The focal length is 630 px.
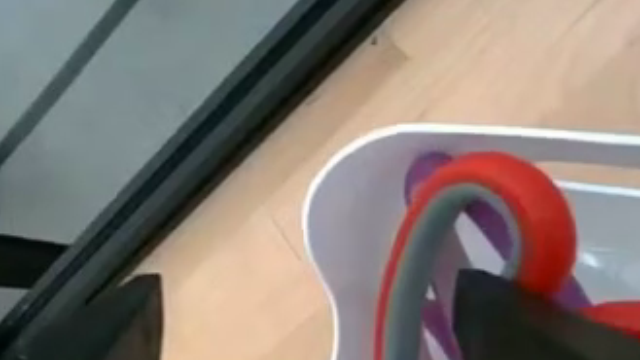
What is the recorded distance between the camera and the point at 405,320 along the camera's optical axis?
12.3 centimetres

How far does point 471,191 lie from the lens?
4.30 inches

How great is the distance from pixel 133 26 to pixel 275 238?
1448 mm

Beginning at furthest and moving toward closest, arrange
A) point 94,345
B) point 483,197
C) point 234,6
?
1. point 234,6
2. point 483,197
3. point 94,345

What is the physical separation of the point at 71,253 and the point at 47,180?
1465 millimetres

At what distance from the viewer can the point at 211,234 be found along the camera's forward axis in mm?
249

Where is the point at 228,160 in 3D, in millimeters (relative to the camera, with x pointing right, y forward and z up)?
(-36, 246, 8)

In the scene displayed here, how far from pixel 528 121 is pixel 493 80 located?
1.8 centimetres

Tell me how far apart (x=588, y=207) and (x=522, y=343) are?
112 mm

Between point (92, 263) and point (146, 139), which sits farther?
point (146, 139)

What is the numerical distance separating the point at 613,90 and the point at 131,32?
150.3 cm

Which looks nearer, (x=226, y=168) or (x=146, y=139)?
(x=226, y=168)

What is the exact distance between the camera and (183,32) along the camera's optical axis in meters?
1.452

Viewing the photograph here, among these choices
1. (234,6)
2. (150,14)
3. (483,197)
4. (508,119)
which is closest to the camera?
(483,197)

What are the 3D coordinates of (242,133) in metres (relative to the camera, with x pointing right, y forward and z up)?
(-0.030, 0.237, 0.018)

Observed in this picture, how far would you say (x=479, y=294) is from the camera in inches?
3.92

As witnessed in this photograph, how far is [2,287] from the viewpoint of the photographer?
0.975 ft

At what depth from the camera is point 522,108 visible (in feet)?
0.663

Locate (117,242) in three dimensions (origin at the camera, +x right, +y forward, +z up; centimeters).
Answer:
(-8.4, 25.2, -2.6)

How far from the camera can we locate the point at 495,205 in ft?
0.350

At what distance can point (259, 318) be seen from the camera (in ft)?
0.760

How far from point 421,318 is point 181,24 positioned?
1439 millimetres

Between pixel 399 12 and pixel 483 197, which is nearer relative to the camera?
pixel 483 197
